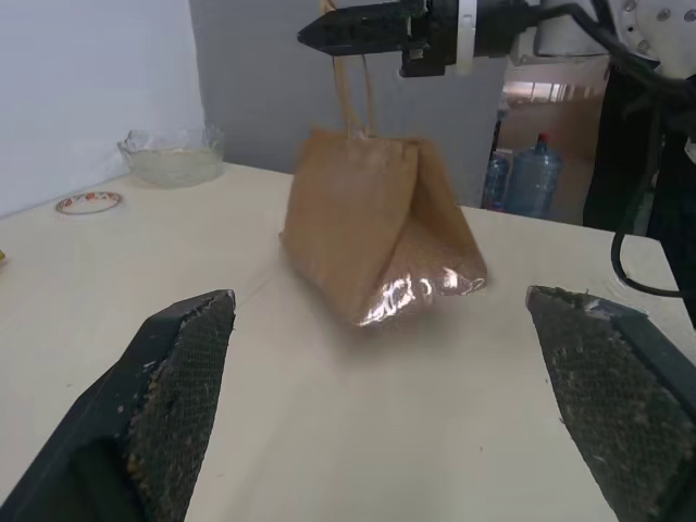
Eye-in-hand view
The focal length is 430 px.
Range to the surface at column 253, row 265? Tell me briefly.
46.1 centimetres, roughly.

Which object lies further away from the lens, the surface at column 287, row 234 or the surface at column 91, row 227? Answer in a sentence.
The surface at column 91, row 227 is the farther one.

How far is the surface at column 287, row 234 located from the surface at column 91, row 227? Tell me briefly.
Around 30.9 centimetres, point to point.

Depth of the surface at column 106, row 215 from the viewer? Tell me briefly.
58.3 centimetres from the camera.

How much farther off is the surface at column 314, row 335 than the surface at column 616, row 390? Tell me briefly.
Estimated 29.0 centimetres.

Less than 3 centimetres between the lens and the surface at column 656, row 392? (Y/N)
N.

